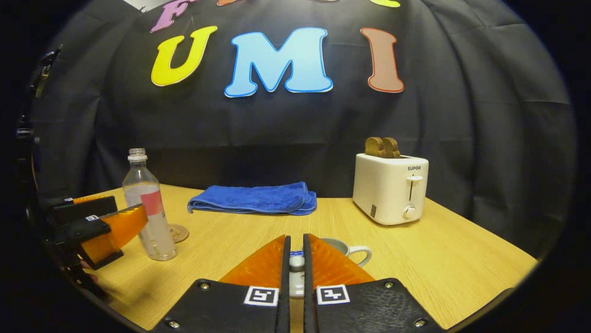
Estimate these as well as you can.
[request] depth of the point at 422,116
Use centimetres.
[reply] 54.4 centimetres
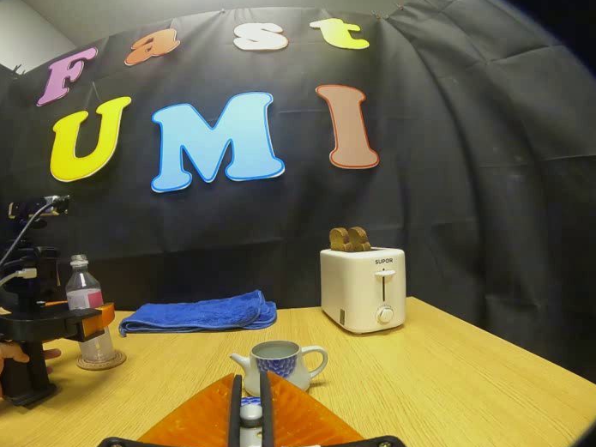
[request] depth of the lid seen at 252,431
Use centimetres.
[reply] 7.5 centimetres
